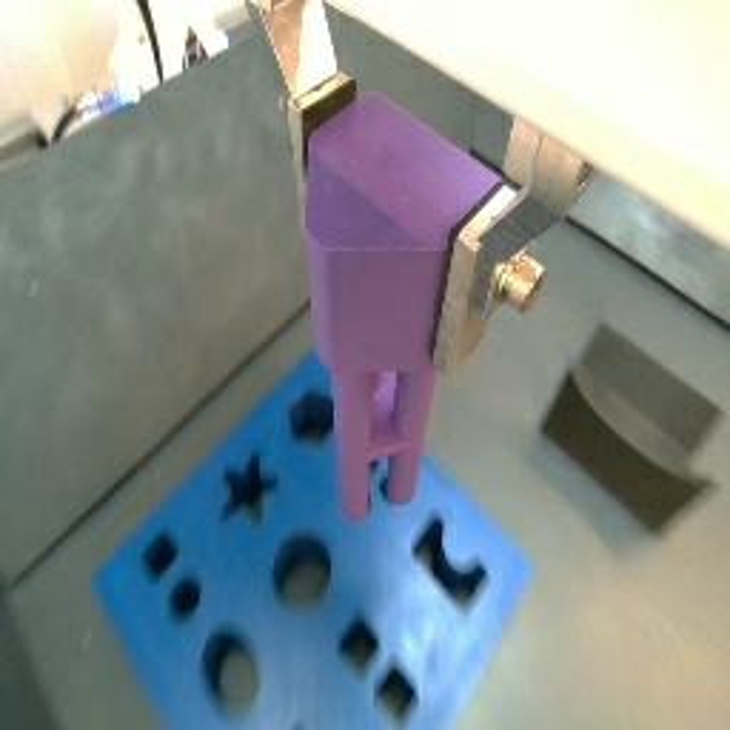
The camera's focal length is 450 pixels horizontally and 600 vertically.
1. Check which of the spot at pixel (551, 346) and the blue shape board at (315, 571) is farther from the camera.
spot at pixel (551, 346)
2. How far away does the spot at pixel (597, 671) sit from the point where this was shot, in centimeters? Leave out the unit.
33.2
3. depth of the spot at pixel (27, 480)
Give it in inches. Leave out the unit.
13.7
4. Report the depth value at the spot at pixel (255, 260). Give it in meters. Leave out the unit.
0.458
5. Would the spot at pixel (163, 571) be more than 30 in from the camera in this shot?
no
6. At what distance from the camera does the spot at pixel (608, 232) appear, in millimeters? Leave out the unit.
543
